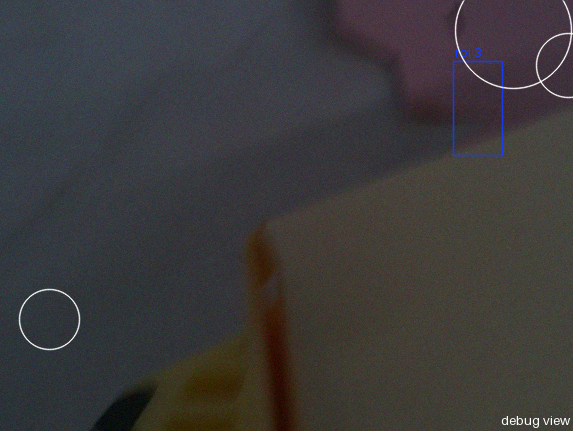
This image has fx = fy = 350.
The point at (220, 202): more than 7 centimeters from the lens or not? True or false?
True
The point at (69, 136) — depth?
17.2 centimeters
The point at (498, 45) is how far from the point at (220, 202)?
18.7 centimeters
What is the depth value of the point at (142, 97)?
18.2 centimeters
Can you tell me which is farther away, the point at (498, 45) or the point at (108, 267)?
The point at (498, 45)
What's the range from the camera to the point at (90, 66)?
18.9 centimeters
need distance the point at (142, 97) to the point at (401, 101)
13.7 centimeters
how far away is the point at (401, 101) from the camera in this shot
18.6 centimeters
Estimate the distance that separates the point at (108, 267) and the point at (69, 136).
7.3 centimeters
